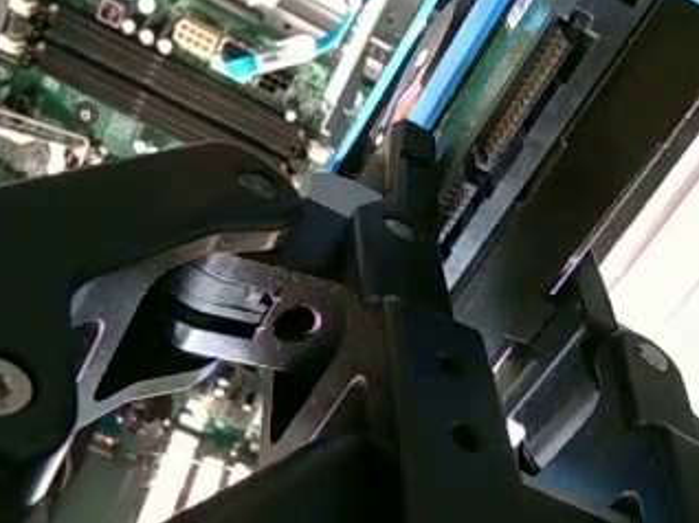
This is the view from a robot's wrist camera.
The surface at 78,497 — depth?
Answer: Around 43.3 cm
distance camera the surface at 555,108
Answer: Around 13.1 cm
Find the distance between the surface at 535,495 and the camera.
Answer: Around 8.8 cm
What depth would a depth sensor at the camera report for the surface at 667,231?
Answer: Around 46.3 cm
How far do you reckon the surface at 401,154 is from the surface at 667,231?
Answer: Around 35.3 cm
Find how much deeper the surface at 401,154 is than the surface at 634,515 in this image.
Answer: Around 5.0 cm
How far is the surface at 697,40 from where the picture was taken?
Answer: Around 12.3 cm
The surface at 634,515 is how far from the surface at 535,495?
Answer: Around 2.1 cm
